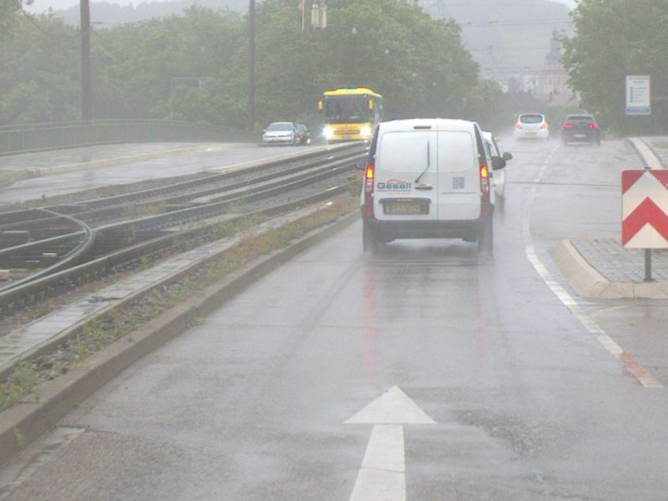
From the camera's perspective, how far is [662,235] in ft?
80.9

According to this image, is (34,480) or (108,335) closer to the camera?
(34,480)

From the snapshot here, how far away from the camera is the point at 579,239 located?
2477 centimetres

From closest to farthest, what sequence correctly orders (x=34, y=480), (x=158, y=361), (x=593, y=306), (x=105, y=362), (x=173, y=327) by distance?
(x=34, y=480) < (x=105, y=362) < (x=158, y=361) < (x=173, y=327) < (x=593, y=306)

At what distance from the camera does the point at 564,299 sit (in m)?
24.8

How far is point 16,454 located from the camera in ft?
38.2

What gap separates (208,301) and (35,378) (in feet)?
24.6

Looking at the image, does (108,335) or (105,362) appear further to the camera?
(108,335)

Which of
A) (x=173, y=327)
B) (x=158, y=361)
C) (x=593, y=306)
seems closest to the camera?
(x=158, y=361)

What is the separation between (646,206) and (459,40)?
242 centimetres

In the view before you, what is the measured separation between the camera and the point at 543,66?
2470 cm

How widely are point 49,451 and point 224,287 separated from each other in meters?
11.2

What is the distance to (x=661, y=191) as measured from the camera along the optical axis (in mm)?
24654

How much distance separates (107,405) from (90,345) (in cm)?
234

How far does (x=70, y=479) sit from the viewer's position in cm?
1162

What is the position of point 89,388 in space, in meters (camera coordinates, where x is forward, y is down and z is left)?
(14.23, 0.76, 1.35)

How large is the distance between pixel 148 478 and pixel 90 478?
1.06ft

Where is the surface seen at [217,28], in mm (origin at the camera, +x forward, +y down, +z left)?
(26602, -2298, 1208)

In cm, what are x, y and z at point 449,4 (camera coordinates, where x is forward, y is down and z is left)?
(2655, -253, -120)

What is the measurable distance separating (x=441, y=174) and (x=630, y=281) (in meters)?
8.55

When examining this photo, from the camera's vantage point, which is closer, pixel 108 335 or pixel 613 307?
pixel 108 335

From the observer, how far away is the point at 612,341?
24775 millimetres

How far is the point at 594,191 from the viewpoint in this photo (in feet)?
81.4
